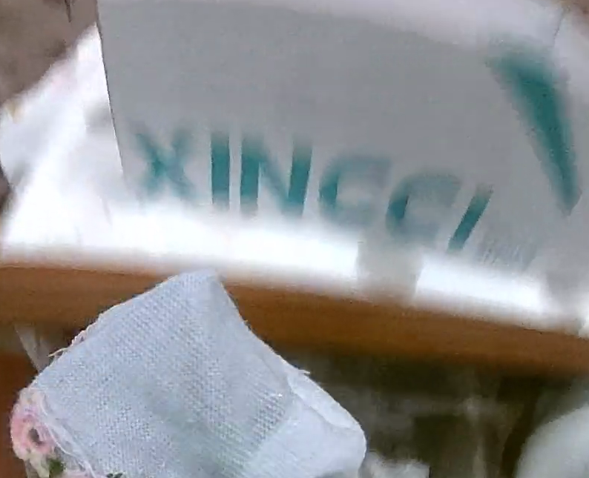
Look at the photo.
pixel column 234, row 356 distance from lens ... 82 millimeters.
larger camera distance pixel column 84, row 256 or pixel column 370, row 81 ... Pixel column 84, row 256.
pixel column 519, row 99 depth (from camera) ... 156 millimeters.
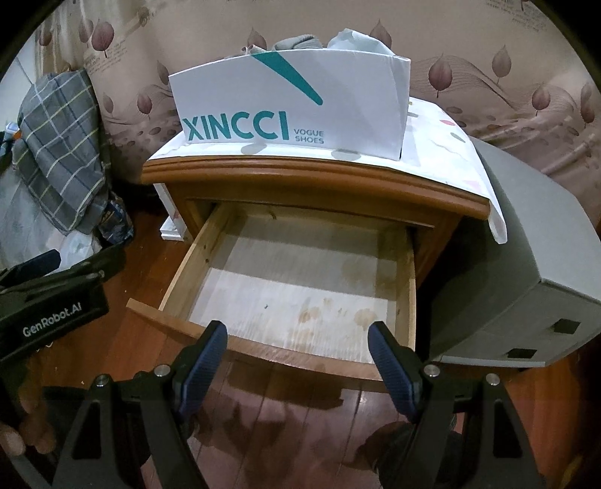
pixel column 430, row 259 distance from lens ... 311 millimeters.
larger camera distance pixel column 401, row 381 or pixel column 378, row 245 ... Pixel column 378, row 245.
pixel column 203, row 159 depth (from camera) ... 247 millimeters.
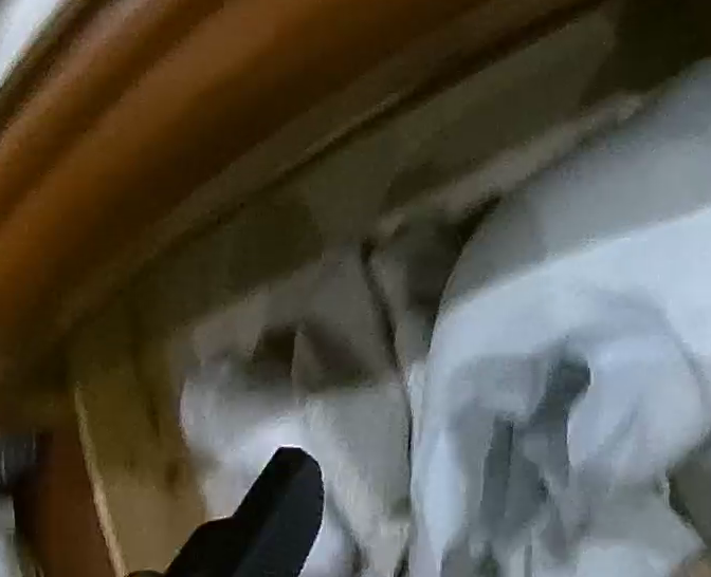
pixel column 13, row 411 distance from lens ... 334 millimeters.
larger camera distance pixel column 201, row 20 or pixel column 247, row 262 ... Pixel column 247, row 262.
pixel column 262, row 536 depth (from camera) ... 94 millimeters.
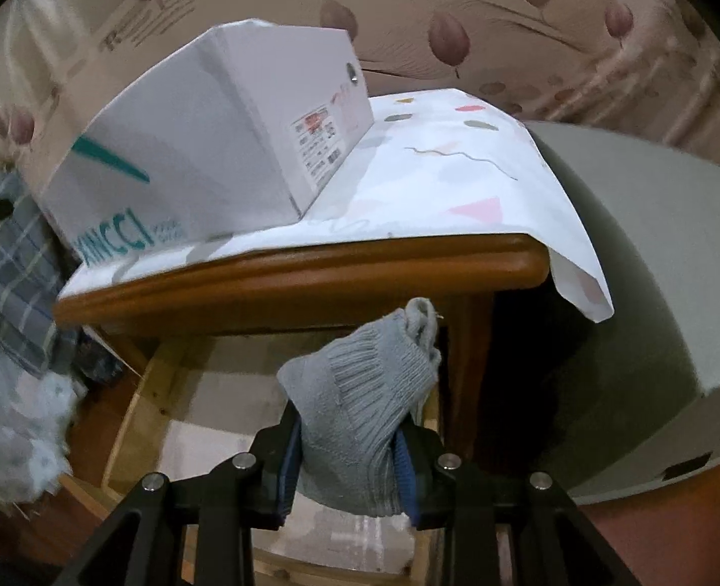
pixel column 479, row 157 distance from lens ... 168 millimeters.
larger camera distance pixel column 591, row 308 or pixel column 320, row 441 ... Pixel column 591, row 308.
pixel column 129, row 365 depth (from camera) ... 337 millimeters.
